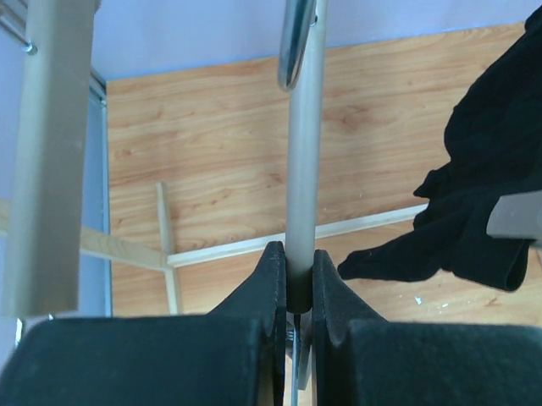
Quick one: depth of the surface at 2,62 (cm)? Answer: 50.0cm
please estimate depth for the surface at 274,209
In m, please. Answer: 0.612m
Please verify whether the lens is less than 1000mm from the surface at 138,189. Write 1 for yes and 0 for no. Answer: 1
